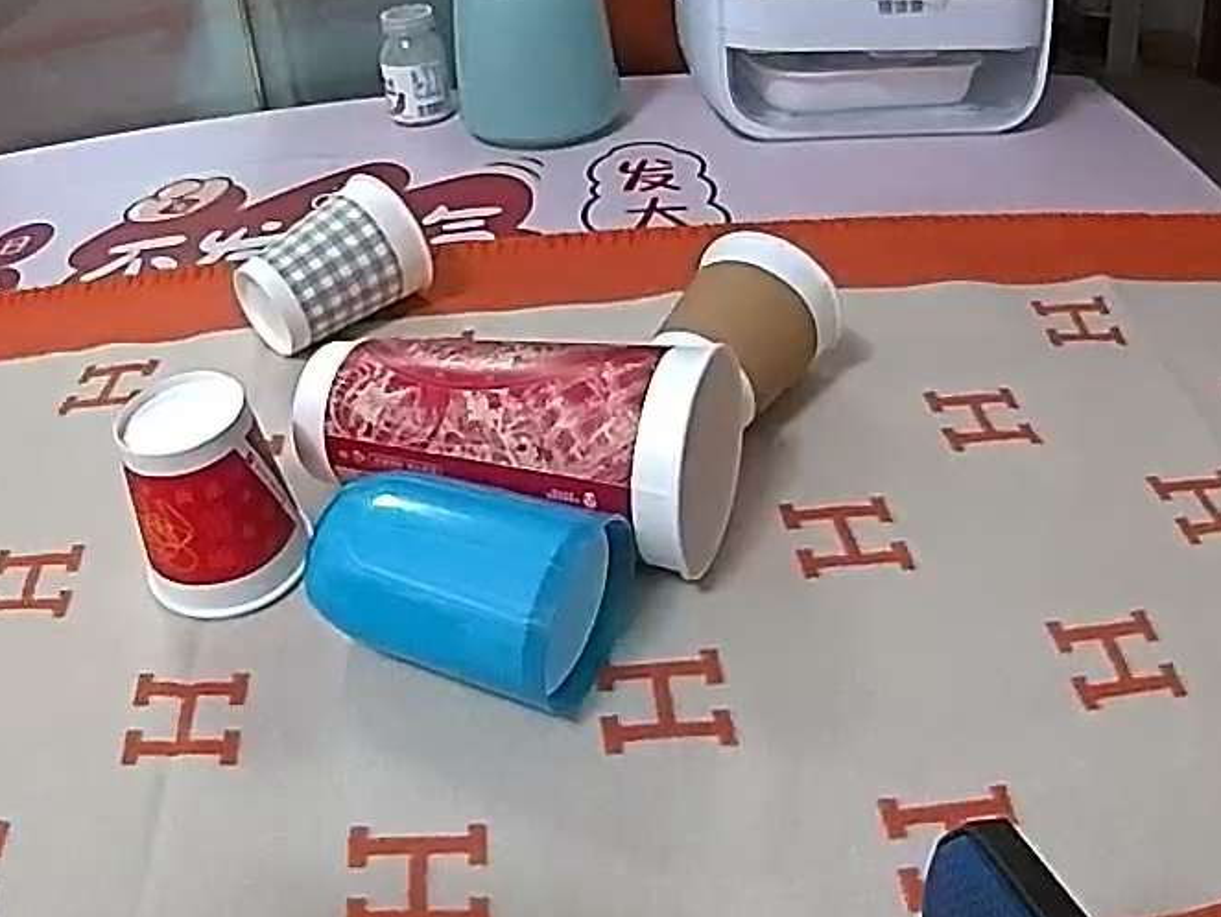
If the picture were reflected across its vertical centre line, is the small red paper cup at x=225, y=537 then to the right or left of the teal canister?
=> right
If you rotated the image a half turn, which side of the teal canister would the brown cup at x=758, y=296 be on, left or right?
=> left
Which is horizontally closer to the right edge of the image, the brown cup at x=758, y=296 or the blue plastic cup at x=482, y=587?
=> the brown cup
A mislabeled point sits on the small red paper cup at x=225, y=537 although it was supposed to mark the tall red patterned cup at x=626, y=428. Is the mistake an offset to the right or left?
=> left
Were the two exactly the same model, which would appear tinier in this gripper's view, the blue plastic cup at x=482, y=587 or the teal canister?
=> the teal canister
